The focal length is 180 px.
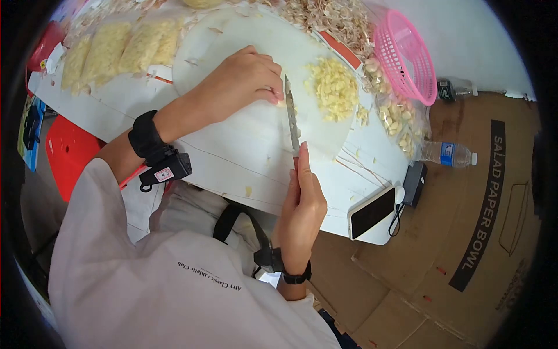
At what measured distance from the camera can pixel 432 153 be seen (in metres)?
0.366

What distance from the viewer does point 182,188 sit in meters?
0.358

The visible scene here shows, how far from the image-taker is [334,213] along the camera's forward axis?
338 millimetres

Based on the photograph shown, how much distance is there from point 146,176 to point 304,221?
210 mm

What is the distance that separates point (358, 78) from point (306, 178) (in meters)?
0.257

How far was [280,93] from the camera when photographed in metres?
0.211

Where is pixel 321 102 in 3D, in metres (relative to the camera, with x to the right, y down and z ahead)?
(0.079, -0.121, 0.274)

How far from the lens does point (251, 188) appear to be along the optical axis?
266mm

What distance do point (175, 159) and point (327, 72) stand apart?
27.1 cm

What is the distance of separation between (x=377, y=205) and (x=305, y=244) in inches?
14.26

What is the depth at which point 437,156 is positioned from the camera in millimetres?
341

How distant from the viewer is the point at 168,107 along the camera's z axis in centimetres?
16.6

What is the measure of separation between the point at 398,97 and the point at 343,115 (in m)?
0.205

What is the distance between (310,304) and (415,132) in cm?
50.3

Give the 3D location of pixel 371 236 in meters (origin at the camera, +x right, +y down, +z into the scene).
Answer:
(0.281, 0.181, 0.440)

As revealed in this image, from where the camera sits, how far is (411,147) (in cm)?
36.8

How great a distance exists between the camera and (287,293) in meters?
0.287

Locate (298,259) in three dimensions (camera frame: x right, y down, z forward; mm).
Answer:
(35, 125, 241)
